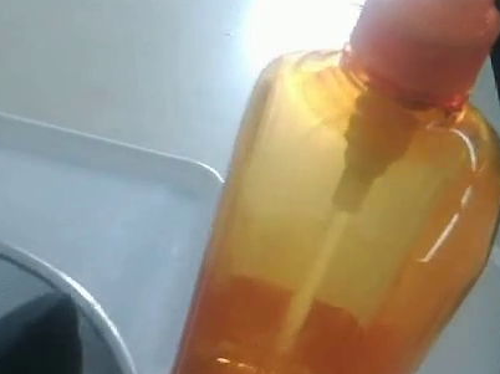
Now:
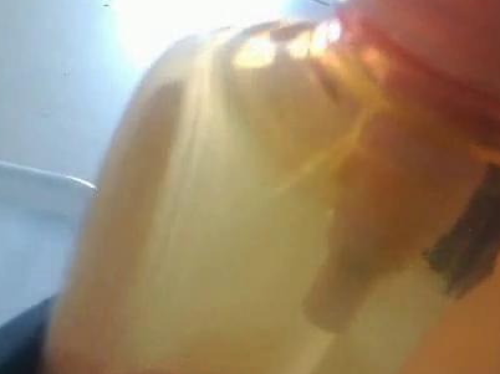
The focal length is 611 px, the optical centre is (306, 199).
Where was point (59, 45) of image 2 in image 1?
[189, 66]
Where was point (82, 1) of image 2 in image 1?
[208, 32]
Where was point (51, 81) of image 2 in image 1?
[183, 93]
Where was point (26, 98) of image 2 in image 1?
[165, 105]
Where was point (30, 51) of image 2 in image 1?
[168, 71]
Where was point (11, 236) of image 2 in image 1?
[152, 199]
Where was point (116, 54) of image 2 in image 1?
[231, 72]
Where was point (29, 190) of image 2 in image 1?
[165, 169]
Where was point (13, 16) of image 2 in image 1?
[157, 45]
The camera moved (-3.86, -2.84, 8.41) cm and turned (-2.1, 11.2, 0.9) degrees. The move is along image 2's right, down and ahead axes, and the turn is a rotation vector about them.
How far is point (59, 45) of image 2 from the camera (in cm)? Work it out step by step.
In image 1: (189, 66)
Lens distortion: small
Corrected for the turn = (189, 66) rotated by (2.1, -11.2, -0.9) degrees = (54, 36)
Disparity in y = 36 - 45 = -9 px, too small to triangulate
Estimated depth ≈ 40.8 cm
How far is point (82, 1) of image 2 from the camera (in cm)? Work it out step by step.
In image 1: (208, 32)
Lens distortion: small
Corrected for the turn = (208, 32) rotated by (2.1, -11.2, -0.9) degrees = (75, 1)
Disparity in x = 75 - 82 = -7 px, too small to triangulate
Estimated depth ≈ 45.9 cm
